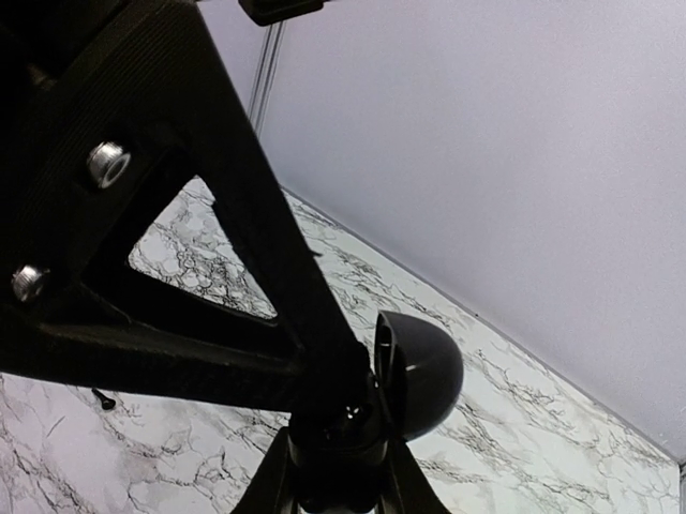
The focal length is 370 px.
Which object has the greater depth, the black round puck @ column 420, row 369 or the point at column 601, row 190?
point at column 601, row 190
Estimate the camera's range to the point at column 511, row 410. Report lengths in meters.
0.432
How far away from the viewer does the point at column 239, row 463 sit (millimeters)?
296
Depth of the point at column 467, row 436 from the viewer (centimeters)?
38.3
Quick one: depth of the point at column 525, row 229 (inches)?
21.1
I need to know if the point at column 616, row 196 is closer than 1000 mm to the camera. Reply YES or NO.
YES
